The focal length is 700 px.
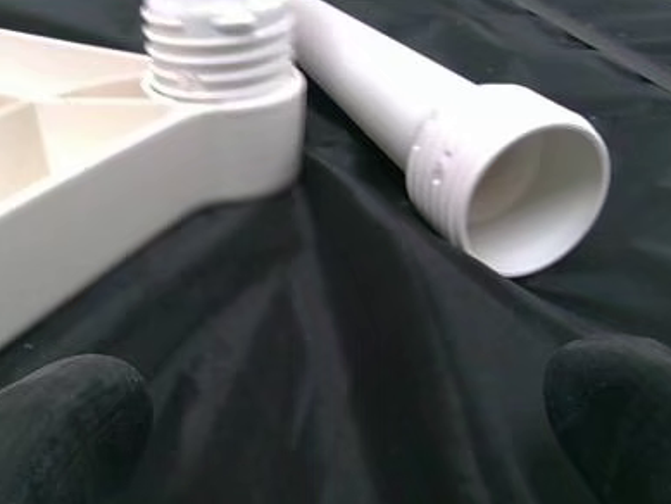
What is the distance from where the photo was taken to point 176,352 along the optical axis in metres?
0.162

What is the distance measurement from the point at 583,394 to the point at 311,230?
12.6 cm

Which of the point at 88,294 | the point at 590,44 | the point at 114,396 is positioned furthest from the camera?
the point at 590,44

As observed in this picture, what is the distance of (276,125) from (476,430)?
11.7cm

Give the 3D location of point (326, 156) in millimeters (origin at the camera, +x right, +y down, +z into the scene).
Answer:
(-3, -34, 248)

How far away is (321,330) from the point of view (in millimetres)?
171

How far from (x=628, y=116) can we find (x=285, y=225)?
0.542 feet

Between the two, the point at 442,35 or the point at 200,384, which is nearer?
the point at 200,384

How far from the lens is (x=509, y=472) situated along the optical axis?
0.405 ft

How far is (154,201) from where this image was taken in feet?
0.626

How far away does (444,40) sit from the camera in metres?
0.373

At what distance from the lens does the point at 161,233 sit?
198 millimetres

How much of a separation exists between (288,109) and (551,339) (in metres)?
0.104

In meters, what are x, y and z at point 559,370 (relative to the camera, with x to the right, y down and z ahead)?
(0.031, 0.016, 0.099)

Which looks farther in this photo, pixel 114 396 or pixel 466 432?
pixel 466 432

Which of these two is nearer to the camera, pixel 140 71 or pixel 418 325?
pixel 418 325

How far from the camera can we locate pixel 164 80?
0.667 feet

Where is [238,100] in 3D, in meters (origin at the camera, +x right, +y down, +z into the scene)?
(-0.028, -0.044, 0.205)

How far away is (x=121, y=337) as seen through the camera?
6.39 inches

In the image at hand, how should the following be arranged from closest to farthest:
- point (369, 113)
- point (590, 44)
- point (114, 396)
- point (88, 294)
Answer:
point (114, 396), point (88, 294), point (369, 113), point (590, 44)

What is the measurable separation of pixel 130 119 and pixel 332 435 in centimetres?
10.9

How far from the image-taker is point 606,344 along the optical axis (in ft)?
0.310

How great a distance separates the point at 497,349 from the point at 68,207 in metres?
0.102
